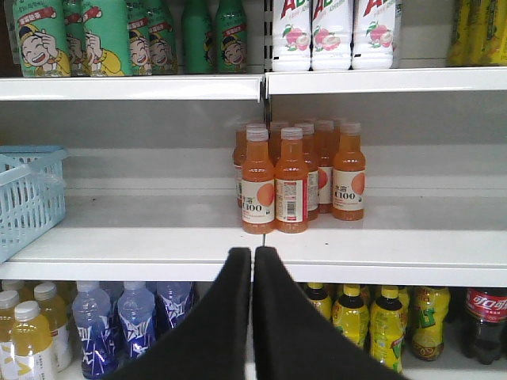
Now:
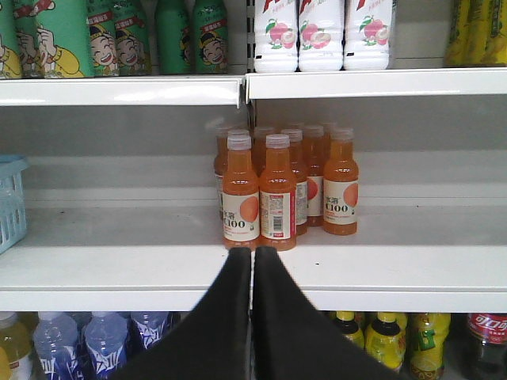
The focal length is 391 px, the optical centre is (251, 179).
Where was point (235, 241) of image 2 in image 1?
[252, 223]
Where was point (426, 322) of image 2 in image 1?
[427, 301]
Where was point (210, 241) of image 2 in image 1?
[229, 225]
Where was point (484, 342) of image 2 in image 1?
[481, 321]
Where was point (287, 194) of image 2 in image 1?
[300, 181]
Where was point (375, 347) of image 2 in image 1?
[378, 321]
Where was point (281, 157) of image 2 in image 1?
[295, 147]
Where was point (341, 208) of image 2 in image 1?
[348, 196]
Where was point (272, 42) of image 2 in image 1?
[288, 45]
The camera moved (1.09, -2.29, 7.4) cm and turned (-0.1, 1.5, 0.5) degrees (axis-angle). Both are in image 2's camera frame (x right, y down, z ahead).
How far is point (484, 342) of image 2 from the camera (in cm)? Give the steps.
Same point in image 1: (481, 321)
Lens distortion: small
Without the rotation = (481, 321) rotated by (0.1, -1.5, -0.5) degrees = (468, 316)
Parallax in y = 316 - 342 = -26 px
Pixels from centre = 316 - 179 = 137 px
Depth = (focal length * move down - pixels from centre * move ahead) / parallax = (391 * (-2.29) - 137 * 7.4) / (-26) = (-895.39 - 1013.8) / (-26) = -1909.19 / (-26) = 73.4 cm
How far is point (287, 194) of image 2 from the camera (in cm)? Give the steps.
Same point in image 1: (300, 181)
Lens distortion: small
Without the rotation = (300, 181) rotated by (0.1, -1.5, -0.5) degrees = (290, 180)
Parallax in y = 180 - 194 = -14 px
Pixels from centre = 180 - 179 = 1 px
Depth = (focal length * move down - pixels from centre * move ahead) / parallax = (391 * (-2.29) - 1 * 7.4) / (-14) = (-895.39 - 7.4) / (-14) = -902.79 / (-14) = 64.5 cm
